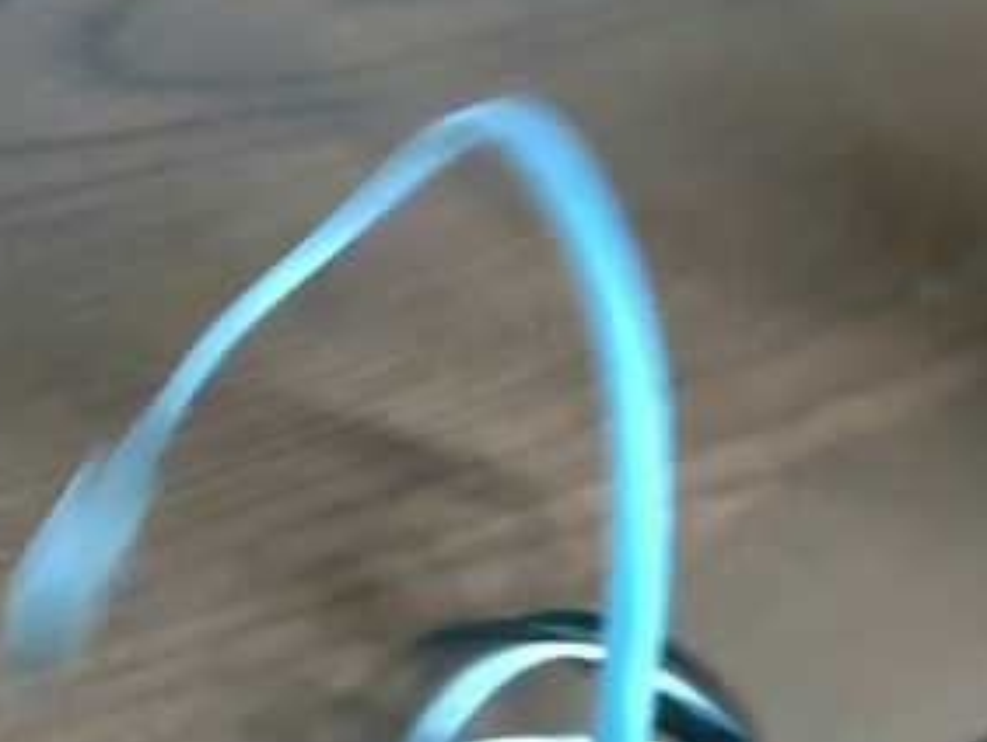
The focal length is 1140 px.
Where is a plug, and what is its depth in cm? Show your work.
Location: (78, 547)
Opposite edges: (29, 666), (120, 446)
Size in the image = √((120 − 29)² + (666 − 446)²) = 238 px
Actual size ≈ 7.4 cm
Depth = focal length × actual size / size in the image = 1140 × 7.4 / 238 = 35.4 cm
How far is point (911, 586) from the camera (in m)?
0.433
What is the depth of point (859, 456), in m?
0.441
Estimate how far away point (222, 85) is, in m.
0.410
